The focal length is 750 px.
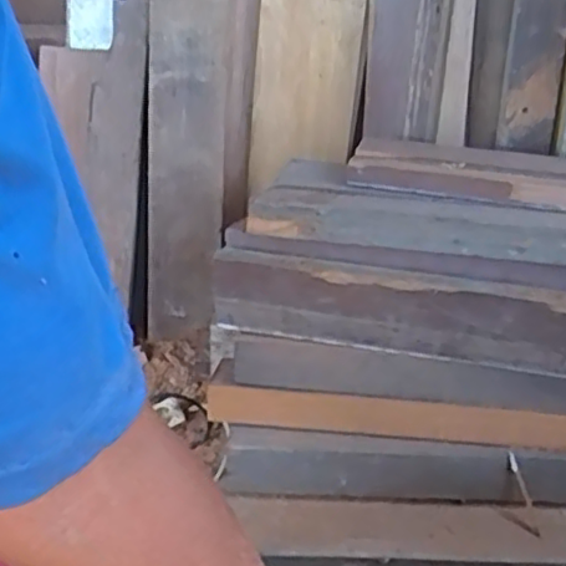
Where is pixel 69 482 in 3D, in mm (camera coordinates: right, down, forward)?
(-84, 77, 303)

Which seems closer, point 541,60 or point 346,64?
point 541,60

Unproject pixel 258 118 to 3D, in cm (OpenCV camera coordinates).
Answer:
(-4.8, -31.8, 143.0)

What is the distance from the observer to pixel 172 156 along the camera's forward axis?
1406mm

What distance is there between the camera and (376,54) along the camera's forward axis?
4.289 feet

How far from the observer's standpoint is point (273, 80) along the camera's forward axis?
4.490 feet

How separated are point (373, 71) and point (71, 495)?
3.762ft

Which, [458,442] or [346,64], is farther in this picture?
[346,64]

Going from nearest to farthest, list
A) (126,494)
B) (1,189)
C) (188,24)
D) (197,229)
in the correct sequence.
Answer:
1. (1,189)
2. (126,494)
3. (188,24)
4. (197,229)

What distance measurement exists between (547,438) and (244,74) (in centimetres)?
81.2

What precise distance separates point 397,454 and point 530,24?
2.405 ft

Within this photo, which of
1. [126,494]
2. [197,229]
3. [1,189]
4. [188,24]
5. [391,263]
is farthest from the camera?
[197,229]

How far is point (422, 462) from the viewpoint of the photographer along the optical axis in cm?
120.5

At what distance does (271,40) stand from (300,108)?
142 mm

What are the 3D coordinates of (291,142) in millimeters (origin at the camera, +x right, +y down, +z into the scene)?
(17, -270, 1419)

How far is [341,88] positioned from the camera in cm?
136.6

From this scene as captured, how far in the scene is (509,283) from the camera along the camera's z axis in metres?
1.092

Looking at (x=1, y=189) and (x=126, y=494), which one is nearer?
(x=1, y=189)

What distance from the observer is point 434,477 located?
47.25 inches

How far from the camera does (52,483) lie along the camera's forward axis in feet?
0.976

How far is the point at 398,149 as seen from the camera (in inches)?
52.80

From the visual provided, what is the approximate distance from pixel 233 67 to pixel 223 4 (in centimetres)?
11.4

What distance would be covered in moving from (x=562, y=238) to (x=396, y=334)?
28.5 centimetres
